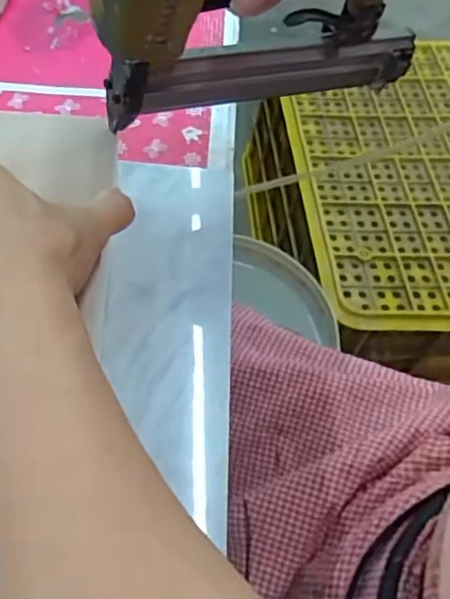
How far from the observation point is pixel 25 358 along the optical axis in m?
0.218

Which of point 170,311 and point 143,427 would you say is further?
point 170,311

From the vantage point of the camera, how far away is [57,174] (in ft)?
1.149

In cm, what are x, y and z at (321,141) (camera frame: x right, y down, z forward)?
(15.2, -25.9, 103.1)

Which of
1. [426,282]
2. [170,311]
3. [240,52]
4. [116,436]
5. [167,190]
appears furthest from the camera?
[426,282]

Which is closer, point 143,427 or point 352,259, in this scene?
point 143,427

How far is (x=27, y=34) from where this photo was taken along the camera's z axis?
541 millimetres

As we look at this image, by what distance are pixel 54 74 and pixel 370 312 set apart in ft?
1.774

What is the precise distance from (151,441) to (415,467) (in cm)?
16.7

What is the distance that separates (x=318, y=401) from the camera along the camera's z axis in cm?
47.9

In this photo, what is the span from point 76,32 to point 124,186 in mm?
208

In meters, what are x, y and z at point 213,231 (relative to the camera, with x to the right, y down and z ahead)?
(-0.010, -0.049, 0.444)

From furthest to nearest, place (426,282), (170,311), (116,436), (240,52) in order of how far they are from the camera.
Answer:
(426,282)
(170,311)
(240,52)
(116,436)

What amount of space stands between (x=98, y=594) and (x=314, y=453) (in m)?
0.300

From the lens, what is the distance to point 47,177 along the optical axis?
34.6cm

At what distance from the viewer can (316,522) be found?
17.42 inches

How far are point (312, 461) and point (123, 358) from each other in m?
0.151

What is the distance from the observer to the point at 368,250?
0.949 m

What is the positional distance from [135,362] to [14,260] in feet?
0.504

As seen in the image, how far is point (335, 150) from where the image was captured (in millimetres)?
1034

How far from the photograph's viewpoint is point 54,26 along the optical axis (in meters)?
0.550

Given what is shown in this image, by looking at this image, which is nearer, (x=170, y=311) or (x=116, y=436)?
(x=116, y=436)

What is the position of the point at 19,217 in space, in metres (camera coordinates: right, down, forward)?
(-0.095, -0.038, 0.278)
